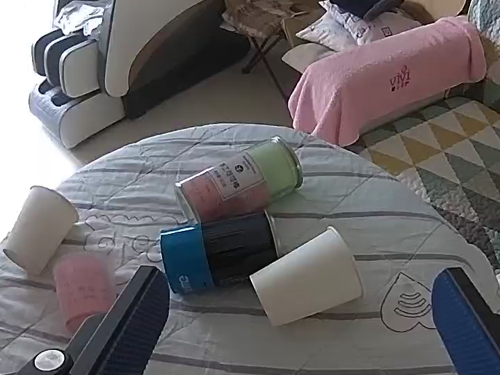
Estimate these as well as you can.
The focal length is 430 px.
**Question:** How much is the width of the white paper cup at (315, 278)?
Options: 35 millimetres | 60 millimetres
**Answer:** 60 millimetres

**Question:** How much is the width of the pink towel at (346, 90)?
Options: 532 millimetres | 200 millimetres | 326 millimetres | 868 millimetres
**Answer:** 200 millimetres

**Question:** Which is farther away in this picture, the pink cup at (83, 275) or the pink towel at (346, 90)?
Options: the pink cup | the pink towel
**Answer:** the pink towel

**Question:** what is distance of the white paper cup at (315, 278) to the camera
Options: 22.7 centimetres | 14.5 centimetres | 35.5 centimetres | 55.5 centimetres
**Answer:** 35.5 centimetres

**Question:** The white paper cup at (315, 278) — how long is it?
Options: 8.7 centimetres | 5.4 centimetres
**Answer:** 8.7 centimetres

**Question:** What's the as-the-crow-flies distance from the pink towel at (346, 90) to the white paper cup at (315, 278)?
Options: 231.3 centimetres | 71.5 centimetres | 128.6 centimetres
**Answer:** 71.5 centimetres

